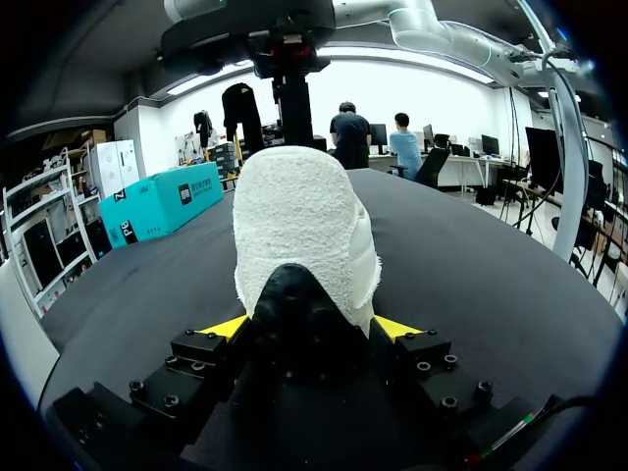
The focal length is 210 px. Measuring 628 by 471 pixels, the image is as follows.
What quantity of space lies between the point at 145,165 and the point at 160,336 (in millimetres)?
3735

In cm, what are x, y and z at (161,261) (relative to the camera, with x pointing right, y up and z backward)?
(-25.7, -3.6, -28.4)

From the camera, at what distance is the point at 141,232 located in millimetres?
411

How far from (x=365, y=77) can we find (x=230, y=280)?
3657 millimetres

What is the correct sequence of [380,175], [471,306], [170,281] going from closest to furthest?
[471,306] < [170,281] < [380,175]

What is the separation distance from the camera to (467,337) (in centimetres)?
10.1

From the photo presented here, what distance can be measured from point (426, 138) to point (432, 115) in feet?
2.157

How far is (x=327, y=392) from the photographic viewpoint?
3.63 inches

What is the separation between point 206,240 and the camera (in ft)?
1.116

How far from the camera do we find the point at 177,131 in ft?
9.101

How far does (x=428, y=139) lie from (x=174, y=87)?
13.475 feet

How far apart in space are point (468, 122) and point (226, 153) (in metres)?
4.396

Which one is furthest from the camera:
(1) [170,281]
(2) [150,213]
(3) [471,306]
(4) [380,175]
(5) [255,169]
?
(4) [380,175]

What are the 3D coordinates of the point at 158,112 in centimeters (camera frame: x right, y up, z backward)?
(-290.7, 242.7, -252.6)

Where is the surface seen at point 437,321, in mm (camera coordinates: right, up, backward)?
(91, -59, -123)

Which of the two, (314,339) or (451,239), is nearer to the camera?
(314,339)

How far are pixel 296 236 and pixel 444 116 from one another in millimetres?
4216

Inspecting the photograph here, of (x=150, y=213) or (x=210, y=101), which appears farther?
(x=210, y=101)

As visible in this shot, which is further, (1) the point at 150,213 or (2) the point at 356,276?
(1) the point at 150,213

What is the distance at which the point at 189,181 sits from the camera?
1.735ft

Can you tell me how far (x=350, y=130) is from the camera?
1858 mm

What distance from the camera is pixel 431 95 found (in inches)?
100.05

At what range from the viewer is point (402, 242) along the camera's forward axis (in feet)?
0.785
